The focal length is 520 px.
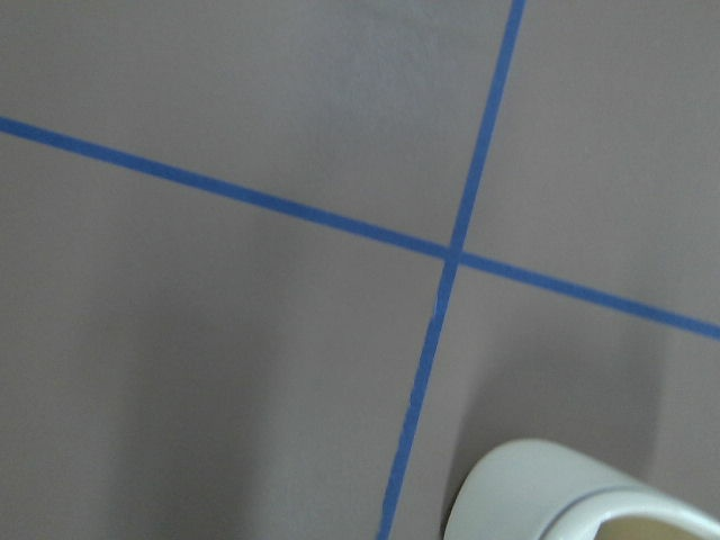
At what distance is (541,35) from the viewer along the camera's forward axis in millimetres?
390

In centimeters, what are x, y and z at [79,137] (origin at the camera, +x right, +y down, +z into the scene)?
(-19.2, -8.9, 35.4)

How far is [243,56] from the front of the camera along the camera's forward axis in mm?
368

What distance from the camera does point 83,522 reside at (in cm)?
33.9

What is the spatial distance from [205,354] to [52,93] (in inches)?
8.14

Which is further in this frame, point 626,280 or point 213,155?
point 626,280

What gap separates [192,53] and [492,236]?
0.817 ft

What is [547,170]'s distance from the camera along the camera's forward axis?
0.384 meters

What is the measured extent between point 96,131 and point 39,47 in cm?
7.0

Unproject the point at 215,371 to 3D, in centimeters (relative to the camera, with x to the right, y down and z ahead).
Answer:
(-9.9, 7.0, 35.3)

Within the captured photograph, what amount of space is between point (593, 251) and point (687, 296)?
0.081 meters

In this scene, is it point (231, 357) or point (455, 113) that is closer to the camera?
point (231, 357)

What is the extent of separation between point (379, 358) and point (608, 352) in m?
0.168

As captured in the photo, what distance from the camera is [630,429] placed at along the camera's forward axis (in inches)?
14.89

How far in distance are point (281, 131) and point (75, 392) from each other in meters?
0.224

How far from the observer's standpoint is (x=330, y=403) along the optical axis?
0.359 metres

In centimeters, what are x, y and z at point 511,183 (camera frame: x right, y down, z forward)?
(11.0, -6.2, 38.1)

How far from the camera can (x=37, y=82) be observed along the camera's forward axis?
354 mm

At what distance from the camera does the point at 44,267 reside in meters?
0.347

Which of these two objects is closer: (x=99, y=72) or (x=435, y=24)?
(x=99, y=72)

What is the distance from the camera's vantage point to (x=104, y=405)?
1.131 feet
